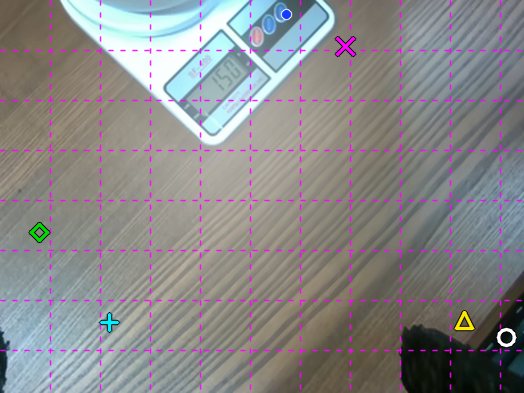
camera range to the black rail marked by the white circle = 36.3 cm.
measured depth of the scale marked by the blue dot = 34.4 cm.
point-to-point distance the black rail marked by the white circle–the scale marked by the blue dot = 31.1 cm.
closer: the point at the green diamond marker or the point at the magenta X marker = The point at the green diamond marker.
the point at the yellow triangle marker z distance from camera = 36.2 cm.
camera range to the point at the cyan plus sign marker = 31.9 cm.
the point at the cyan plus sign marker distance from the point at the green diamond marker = 8.8 cm.
